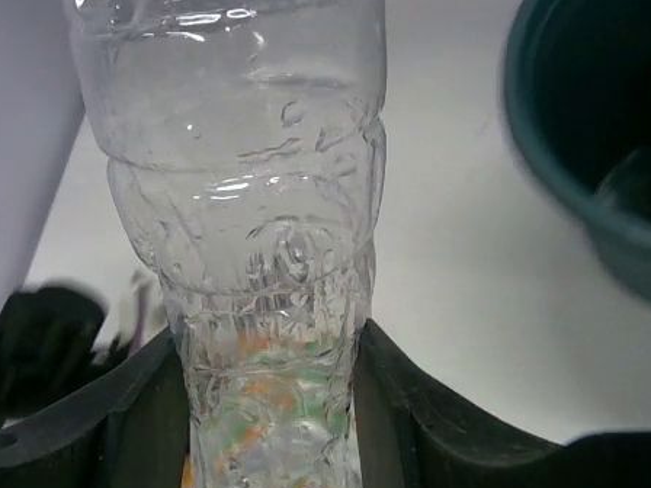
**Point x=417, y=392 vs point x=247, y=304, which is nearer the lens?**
That's point x=417, y=392.

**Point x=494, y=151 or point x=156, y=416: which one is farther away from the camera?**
Point x=494, y=151 is more distant.

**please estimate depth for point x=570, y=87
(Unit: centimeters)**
Roughly 39.6 centimeters.

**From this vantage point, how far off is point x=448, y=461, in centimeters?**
I'd say 6.1 centimeters.

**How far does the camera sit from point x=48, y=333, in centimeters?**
Roughly 40.3 centimeters.

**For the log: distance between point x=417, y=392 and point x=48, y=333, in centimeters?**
About 37.9 centimeters.

